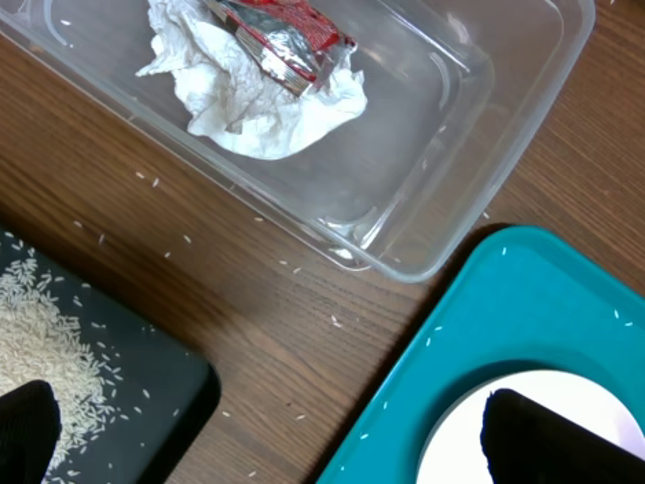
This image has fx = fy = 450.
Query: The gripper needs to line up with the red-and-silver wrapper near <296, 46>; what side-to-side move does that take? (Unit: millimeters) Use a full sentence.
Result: Lining my fingers up with the red-and-silver wrapper near <296, 46> takes a sideways move of 14 mm right.
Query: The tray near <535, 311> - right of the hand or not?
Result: Yes.
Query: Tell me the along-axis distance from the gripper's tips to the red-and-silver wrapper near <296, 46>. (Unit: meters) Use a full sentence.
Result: Projected onto the approach axis, the distance from the fingertips to the red-and-silver wrapper near <296, 46> comes to 0.222 m.
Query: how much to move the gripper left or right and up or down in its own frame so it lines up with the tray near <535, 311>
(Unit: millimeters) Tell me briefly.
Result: It's 205 mm right and 124 mm down.
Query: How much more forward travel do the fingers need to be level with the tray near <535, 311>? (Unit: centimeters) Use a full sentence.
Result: Moving straight along its axis, the tool tip reaches the level of the tray near <535, 311> after 21.9 cm.
